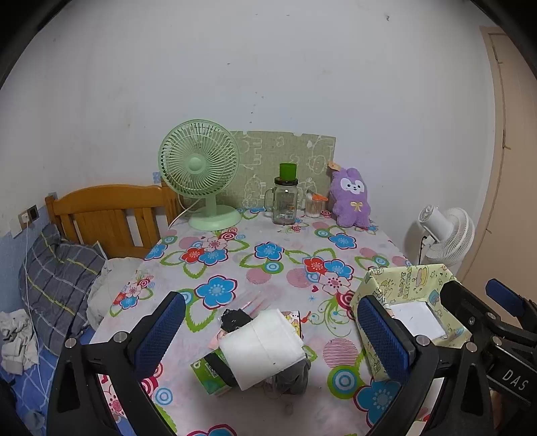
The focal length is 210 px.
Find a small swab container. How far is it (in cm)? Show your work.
Location: (315, 205)
Opposite edges: (305, 202), (325, 208)
Size in the image = √((325 − 305)² + (208 − 202)²) = 21 px
Actual size ≈ 7.4 cm
Depth = focal length × actual size ÷ size in the image = 210 × 7.4 ÷ 21 = 74.0 cm
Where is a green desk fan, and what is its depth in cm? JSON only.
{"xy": [199, 174], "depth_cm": 48.2}
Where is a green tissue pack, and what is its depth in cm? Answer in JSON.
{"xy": [209, 369], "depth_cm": 21.4}
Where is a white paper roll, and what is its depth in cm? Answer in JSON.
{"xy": [265, 349], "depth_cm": 20.4}
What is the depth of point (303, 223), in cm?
65.7
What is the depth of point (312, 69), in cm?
52.9
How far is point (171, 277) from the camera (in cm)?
40.6
